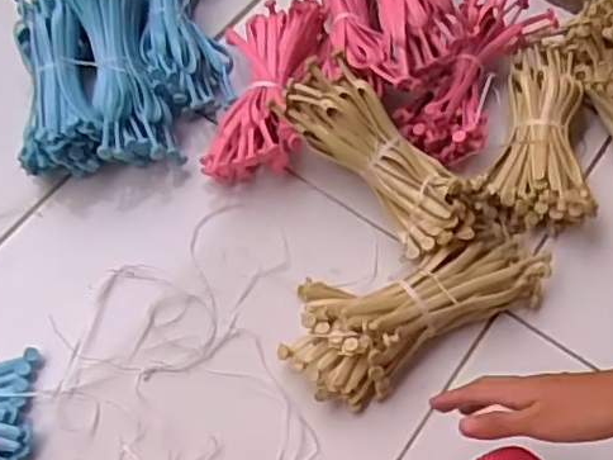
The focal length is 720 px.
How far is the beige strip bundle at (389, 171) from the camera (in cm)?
64.1
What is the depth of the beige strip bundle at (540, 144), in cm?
72.3
